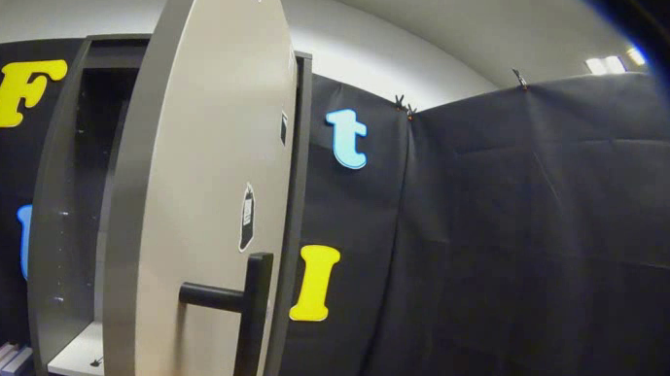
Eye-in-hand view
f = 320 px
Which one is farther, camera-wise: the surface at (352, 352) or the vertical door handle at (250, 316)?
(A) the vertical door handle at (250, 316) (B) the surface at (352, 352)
B
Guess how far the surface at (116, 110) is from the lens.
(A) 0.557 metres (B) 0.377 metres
A
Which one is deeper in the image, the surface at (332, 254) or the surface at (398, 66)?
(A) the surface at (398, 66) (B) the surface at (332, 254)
A
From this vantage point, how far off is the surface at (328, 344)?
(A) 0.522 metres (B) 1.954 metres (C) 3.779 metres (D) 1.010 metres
D
